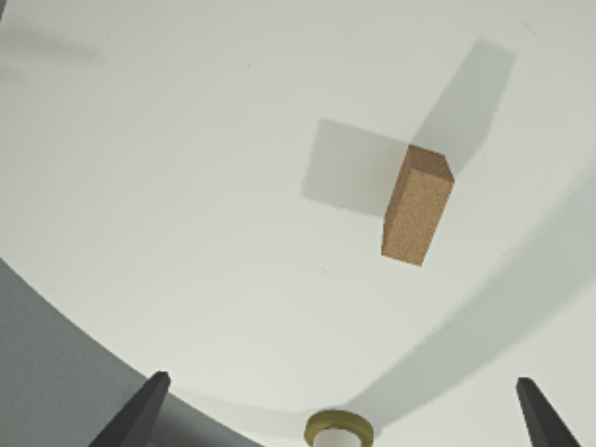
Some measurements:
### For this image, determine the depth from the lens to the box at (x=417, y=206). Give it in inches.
10.6 inches

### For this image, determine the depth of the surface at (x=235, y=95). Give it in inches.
13.4 inches

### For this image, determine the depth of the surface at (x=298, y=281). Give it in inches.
15.9 inches

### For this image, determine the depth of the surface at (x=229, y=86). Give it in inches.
13.3 inches

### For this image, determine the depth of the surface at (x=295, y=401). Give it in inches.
19.0 inches

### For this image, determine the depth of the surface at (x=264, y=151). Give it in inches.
14.0 inches

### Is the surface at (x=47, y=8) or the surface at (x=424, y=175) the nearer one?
the surface at (x=424, y=175)

